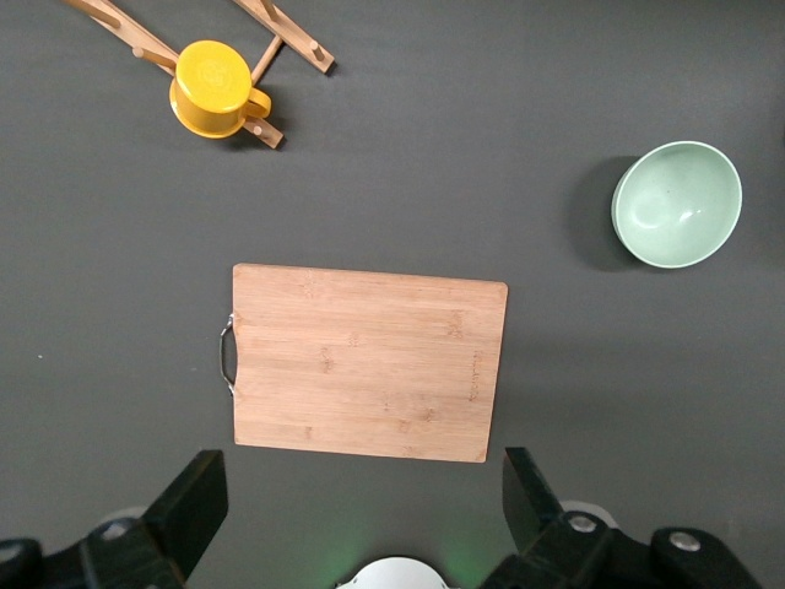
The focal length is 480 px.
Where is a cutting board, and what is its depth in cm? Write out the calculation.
Pixel: (361, 362)
Edge pixels: (237, 354), (496, 373)
Size in pixels = √((496 − 237)² + (373 − 354)²) = 260 px
Actual size ≈ 32.8 cm
Distance from the camera = focal length × actual size ÷ size in pixels = 480 × 32.8 ÷ 260 = 60.6 cm
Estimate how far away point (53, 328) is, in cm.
60.4
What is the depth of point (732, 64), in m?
0.528
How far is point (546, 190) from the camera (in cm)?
56.0
